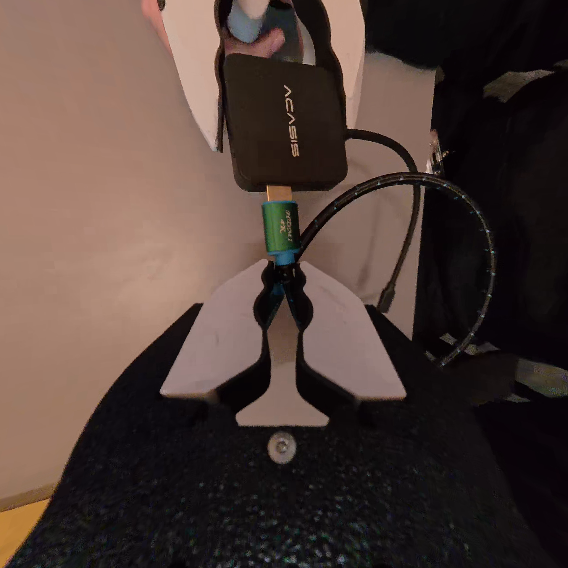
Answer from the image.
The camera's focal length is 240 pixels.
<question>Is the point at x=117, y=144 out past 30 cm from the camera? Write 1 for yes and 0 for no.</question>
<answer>0</answer>
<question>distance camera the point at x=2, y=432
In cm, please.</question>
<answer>Close to 22.7 cm.</answer>
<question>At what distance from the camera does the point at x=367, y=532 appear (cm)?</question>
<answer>It's roughly 3.9 cm from the lens.</answer>
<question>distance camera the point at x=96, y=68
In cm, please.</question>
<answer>Close to 19.4 cm.</answer>
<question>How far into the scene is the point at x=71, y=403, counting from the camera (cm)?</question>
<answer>The camera is 23.7 cm from the point at x=71, y=403.</answer>
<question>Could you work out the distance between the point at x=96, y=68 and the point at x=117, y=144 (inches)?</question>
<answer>About 2.2 in, straight-line.</answer>
